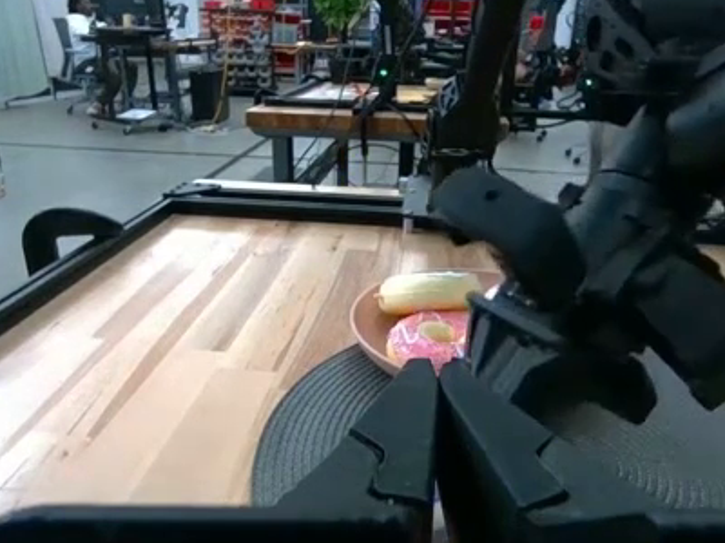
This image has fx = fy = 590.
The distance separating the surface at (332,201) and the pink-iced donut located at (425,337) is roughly 16.6 inches.
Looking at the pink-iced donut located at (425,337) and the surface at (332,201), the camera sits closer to the pink-iced donut located at (425,337).
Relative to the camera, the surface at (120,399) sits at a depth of 15.3 inches.
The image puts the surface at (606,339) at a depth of 10.0 inches.
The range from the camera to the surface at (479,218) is 8.8 inches.
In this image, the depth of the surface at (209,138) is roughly 175.0 inches.
